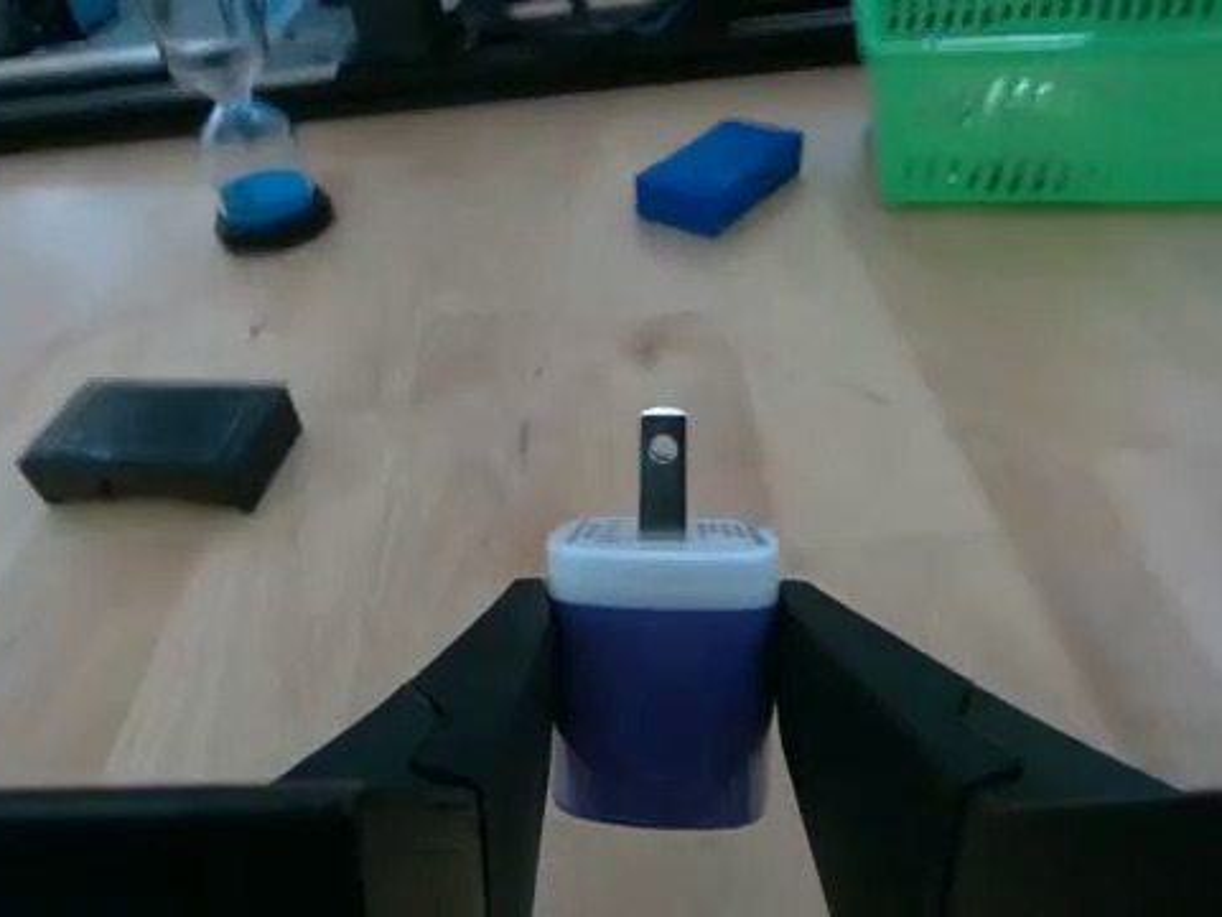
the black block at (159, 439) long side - 6.7 centimetres
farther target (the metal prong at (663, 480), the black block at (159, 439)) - the black block
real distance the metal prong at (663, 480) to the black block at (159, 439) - 16.2 centimetres
